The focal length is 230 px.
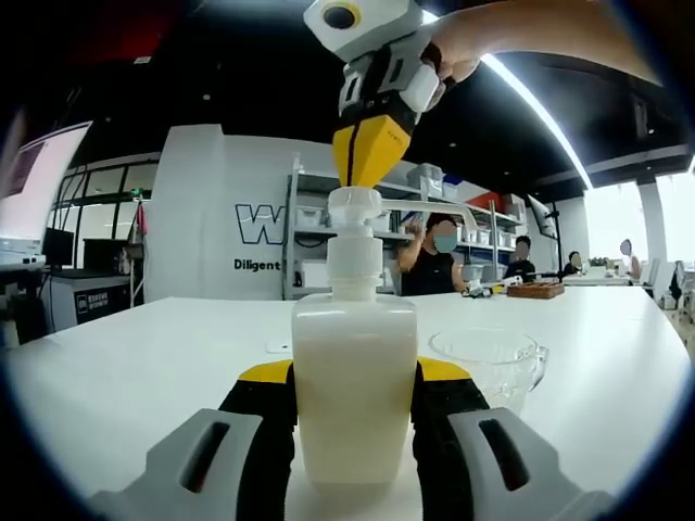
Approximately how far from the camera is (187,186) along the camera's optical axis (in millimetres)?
2034

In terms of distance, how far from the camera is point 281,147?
8.345 feet

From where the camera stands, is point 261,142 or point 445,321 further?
point 261,142

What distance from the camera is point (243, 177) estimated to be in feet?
7.804

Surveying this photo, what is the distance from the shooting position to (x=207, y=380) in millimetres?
210

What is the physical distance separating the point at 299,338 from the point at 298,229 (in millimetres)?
2015

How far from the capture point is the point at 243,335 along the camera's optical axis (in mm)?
414

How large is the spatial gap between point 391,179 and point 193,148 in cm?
263.7

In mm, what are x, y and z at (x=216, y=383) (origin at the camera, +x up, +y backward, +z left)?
(-145, -209, 162)

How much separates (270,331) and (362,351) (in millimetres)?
430

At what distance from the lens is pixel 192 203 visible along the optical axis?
208.3cm

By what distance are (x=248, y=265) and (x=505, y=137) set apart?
146.56 inches

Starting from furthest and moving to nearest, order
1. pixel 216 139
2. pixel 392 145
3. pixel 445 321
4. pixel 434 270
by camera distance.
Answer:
pixel 216 139 > pixel 434 270 > pixel 445 321 > pixel 392 145

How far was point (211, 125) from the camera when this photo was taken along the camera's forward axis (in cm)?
211.4

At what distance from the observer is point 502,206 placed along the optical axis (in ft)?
12.180

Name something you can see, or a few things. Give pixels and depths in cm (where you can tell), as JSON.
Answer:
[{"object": "bottle", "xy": [354, 380], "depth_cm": 9.0}, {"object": "glass cup", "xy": [494, 358]}, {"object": "pump", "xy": [355, 206], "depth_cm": 11.3}, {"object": "white tabletop", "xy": [131, 358]}]

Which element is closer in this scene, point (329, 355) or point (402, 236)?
point (329, 355)

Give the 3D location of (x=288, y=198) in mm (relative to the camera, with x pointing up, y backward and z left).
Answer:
(742, -2538, 752)
